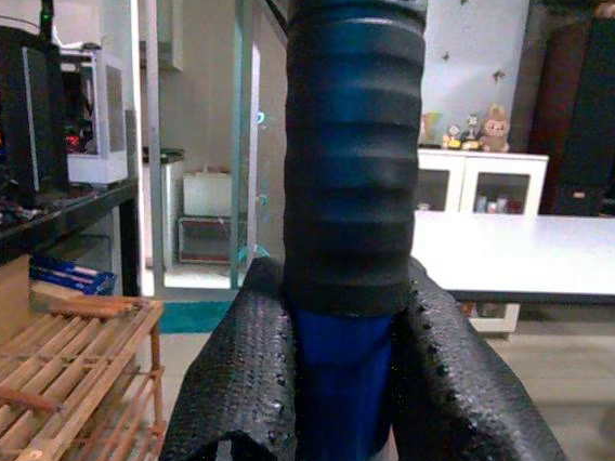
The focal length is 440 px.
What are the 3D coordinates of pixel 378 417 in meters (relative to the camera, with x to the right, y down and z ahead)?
(0.012, 0.032, 0.074)

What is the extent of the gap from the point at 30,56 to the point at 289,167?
115.9 cm

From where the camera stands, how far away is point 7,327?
959 mm

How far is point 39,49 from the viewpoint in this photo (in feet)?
3.318

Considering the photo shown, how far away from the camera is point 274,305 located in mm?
72

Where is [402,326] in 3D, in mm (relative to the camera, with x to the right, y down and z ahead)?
(16, 16, 74)

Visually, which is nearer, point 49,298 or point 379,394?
point 379,394

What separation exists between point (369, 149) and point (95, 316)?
3.672ft

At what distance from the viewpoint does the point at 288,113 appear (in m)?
0.071

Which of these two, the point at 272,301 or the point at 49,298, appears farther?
the point at 49,298

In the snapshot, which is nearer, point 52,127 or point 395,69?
point 395,69

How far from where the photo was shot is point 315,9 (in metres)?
0.064

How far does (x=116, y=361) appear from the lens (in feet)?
2.843

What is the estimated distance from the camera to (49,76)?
105.2 centimetres

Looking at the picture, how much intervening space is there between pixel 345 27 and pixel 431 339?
1.88 inches

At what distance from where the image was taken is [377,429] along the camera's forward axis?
75 mm

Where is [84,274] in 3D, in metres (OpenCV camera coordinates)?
(-0.667, 0.132, 1.299)

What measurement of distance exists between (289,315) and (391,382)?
0.84 inches

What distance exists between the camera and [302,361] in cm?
7.2
